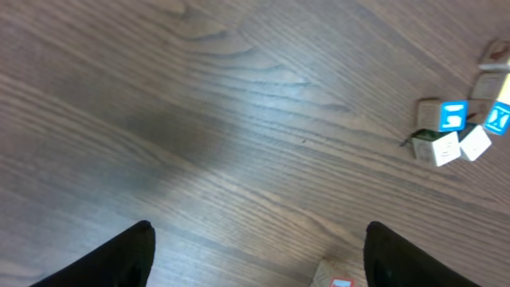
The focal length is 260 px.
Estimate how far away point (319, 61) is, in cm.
25.6
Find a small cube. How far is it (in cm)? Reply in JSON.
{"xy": [441, 115], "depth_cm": 25.9}
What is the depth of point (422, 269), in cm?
6.3
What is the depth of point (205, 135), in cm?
25.0
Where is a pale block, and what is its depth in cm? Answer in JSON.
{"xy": [475, 142], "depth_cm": 27.6}
